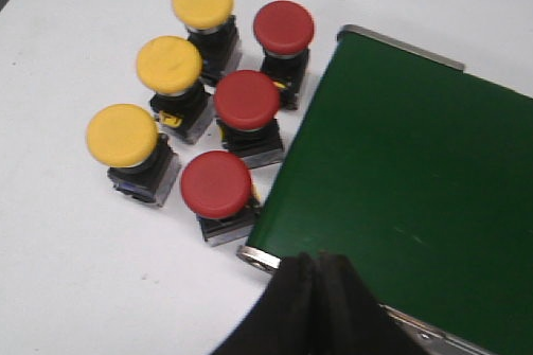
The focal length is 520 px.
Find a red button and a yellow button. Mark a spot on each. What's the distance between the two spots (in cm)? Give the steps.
Red button: pixel (216, 183), depth ≈ 27.6 cm
Yellow button: pixel (122, 136), depth ≈ 28.4 cm
Difference across the image ≈ 5.9 cm
Depth difference = 28.4 − 27.6 = 0.8 cm
Distance = √(difference across the image² + depth difference²) = √(5.9² + 0.8²) = 6.0 cm
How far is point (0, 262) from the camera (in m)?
0.332
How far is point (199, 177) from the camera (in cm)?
27.7
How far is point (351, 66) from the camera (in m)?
0.314
